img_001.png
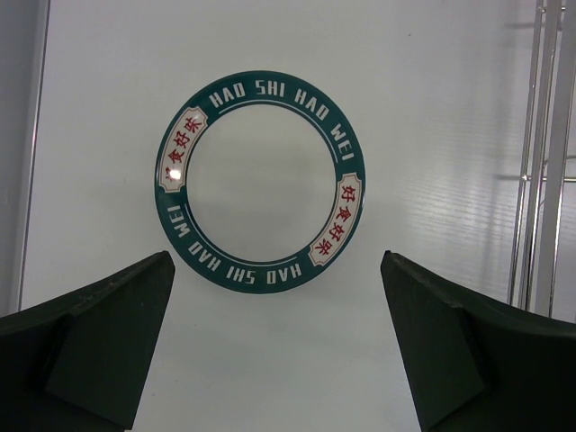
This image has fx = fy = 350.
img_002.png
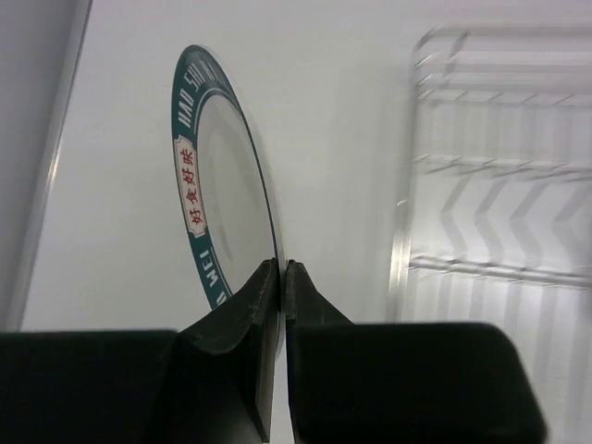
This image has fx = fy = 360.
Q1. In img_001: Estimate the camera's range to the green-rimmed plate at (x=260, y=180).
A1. 297 millimeters

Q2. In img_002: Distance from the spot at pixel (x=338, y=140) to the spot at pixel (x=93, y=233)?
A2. 318 millimeters

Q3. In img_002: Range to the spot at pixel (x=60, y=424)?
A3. 29 millimeters

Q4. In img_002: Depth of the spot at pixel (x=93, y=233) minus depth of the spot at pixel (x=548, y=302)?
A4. 94 millimeters

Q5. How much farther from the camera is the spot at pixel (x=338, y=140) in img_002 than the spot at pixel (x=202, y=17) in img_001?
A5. 87 millimeters

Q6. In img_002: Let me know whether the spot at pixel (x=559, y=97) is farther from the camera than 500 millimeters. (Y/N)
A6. N

